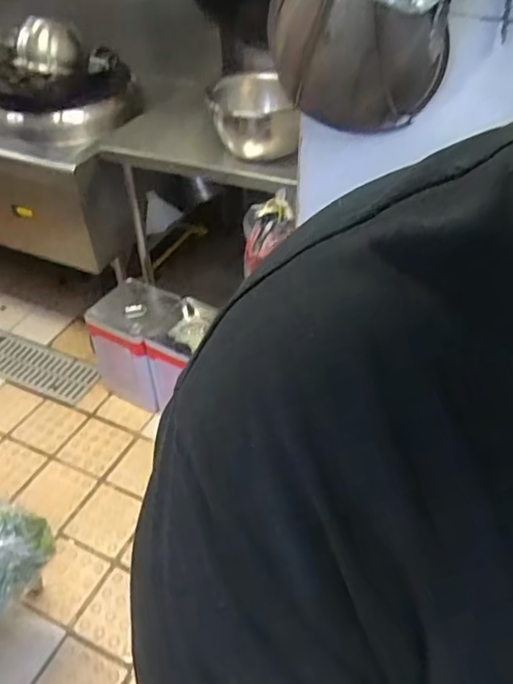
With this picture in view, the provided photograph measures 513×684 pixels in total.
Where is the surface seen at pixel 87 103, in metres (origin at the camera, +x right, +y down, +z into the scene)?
(-0.535, -0.751, 1.773)

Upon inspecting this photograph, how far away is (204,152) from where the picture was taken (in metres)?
1.618

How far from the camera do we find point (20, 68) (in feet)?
5.677

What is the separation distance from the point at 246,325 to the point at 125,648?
140.6 cm

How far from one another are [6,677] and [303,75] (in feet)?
4.640

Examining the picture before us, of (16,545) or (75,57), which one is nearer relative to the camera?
(16,545)

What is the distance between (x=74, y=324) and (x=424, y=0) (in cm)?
190.5

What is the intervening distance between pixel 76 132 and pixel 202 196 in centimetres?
46.6

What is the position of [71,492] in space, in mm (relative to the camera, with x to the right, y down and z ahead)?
(-558, 454, 1655)

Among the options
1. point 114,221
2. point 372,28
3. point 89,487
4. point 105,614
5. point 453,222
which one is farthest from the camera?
point 114,221

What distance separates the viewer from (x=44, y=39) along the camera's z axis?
169.4 centimetres

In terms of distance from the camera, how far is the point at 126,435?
179.3cm

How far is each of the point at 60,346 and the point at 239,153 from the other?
42.74 inches

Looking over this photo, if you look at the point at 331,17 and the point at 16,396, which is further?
the point at 16,396

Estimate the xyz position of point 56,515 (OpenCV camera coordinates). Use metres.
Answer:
(-0.581, 0.505, 1.597)

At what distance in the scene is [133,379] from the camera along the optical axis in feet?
6.113

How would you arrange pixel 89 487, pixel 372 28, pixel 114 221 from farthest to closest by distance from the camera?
pixel 114 221 > pixel 89 487 > pixel 372 28

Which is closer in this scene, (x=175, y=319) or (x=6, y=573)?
(x=6, y=573)

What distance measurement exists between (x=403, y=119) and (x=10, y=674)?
1.432m

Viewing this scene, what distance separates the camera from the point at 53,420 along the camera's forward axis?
1857 millimetres

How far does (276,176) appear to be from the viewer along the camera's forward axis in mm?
1496

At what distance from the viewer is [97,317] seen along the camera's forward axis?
68.68 inches

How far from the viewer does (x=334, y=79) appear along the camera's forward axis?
0.776m
